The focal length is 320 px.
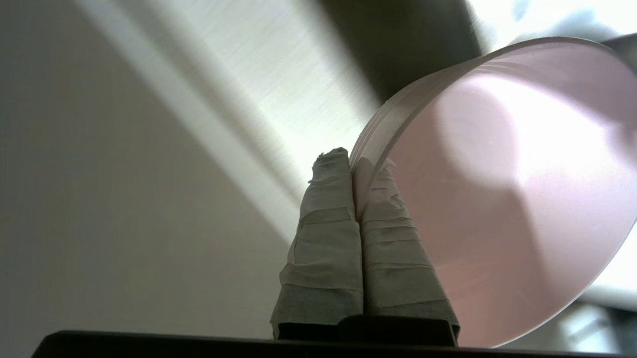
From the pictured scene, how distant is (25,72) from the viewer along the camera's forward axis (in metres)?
0.257

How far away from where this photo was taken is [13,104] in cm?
25.2

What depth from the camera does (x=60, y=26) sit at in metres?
0.273

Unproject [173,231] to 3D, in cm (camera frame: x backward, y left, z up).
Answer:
(-32.8, 15.2, -5.4)

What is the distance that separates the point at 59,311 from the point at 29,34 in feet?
0.761

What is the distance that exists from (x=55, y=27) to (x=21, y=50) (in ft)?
0.109

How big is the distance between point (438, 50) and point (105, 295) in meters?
0.388

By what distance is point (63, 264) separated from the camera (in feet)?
0.883

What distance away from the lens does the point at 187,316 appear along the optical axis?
334 mm

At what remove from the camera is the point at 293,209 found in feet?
1.402

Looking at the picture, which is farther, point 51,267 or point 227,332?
point 227,332

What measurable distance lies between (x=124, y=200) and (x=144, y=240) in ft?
0.144

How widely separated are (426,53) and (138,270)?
1.138 ft

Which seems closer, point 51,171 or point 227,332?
point 51,171

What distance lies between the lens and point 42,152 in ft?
0.860

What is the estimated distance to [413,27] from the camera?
293mm

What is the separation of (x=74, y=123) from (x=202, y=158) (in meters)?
0.116

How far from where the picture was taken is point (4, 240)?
0.247 m

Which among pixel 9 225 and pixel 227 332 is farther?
pixel 227 332

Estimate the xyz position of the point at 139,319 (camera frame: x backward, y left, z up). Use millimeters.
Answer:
(-305, 176, -135)

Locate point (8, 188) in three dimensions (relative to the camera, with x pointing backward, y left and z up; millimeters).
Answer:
(-249, 247, -7)
